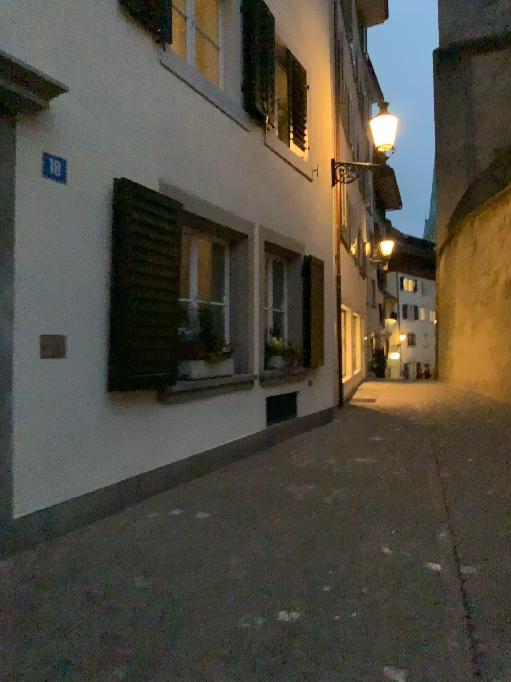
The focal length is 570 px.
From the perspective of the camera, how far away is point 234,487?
4695mm

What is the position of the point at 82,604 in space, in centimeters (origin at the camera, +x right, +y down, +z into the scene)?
(-82, 129, 269)

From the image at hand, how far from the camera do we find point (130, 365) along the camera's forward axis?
4172 millimetres

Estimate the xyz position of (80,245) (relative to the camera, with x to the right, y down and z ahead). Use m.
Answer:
(-1.16, -0.59, 3.76)

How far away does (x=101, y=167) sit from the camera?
3.94 metres

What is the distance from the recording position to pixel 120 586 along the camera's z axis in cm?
289

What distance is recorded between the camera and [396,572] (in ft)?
10.5

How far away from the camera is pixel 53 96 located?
3400 millimetres

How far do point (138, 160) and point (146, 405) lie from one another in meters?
1.90

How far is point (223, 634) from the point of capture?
2.50 metres

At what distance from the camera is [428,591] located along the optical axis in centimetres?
300

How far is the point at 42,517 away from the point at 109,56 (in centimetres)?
316

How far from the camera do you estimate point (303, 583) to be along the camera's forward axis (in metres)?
3.04

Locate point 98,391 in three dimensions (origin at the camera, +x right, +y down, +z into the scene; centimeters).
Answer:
(-109, 41, 396)

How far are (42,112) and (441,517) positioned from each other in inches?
151

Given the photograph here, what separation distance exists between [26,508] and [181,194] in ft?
9.26

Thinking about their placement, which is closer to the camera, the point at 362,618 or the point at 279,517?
the point at 362,618

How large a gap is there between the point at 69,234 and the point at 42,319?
599 millimetres

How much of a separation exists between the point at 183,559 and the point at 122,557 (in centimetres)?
35

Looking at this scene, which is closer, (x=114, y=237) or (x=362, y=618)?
(x=362, y=618)
